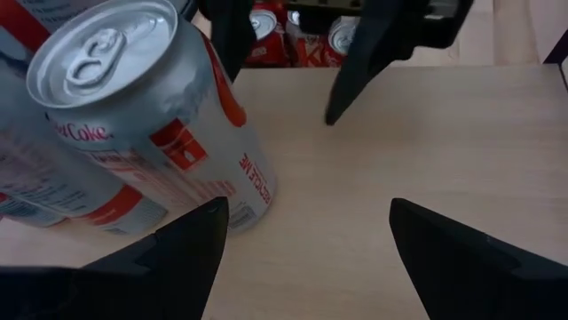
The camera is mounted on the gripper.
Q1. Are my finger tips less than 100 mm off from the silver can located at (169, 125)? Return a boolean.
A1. true

